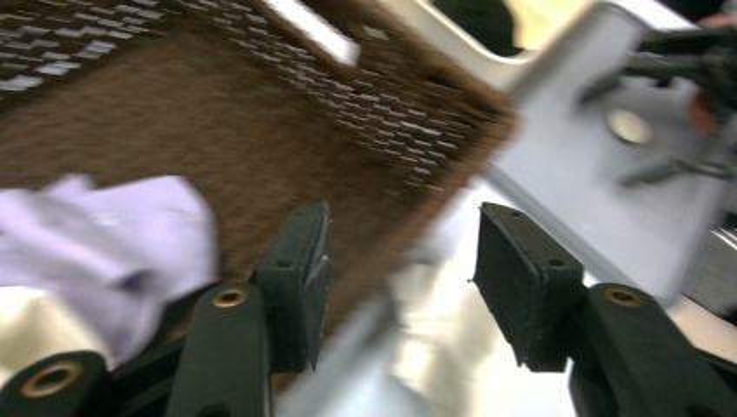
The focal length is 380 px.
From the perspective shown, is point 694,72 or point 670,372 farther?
point 694,72

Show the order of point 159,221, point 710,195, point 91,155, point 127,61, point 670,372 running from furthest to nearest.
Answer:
1. point 710,195
2. point 127,61
3. point 91,155
4. point 159,221
5. point 670,372

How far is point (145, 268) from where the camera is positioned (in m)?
0.176

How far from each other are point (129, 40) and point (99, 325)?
20.7 centimetres

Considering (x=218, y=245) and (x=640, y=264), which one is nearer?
(x=218, y=245)

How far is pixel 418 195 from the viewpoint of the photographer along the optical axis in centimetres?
26.5

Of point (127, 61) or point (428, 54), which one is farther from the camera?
point (127, 61)

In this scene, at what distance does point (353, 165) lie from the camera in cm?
27.1

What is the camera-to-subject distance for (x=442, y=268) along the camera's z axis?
0.851ft

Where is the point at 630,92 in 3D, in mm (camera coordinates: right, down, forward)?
(253, -112, 363)

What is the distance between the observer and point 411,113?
0.676 ft

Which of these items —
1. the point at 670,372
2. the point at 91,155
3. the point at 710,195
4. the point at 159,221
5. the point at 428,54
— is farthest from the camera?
the point at 710,195

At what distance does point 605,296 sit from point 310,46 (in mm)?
211

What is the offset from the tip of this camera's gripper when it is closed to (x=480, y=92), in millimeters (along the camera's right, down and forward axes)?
(40, -59, 53)

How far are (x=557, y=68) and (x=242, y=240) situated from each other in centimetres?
32.5

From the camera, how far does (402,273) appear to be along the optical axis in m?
0.252

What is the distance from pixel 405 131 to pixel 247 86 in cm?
13.7

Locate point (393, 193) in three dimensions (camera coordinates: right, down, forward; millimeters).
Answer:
(17, -10, 267)

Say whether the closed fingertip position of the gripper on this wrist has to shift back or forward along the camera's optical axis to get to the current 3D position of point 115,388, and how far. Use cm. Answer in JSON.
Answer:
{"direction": "back", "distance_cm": 5.3}

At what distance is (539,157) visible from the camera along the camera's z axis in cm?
31.2

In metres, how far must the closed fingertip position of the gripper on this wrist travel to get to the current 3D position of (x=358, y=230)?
0.140

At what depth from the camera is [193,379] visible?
0.052 metres

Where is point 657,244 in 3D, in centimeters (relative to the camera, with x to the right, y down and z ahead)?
(23.0, 2.9, 29.8)

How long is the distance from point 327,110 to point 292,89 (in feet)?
0.114

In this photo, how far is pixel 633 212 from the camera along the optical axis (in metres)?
0.306

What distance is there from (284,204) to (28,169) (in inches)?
6.15

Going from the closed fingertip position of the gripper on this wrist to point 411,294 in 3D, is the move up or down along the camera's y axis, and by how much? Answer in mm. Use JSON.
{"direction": "down", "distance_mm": 49}
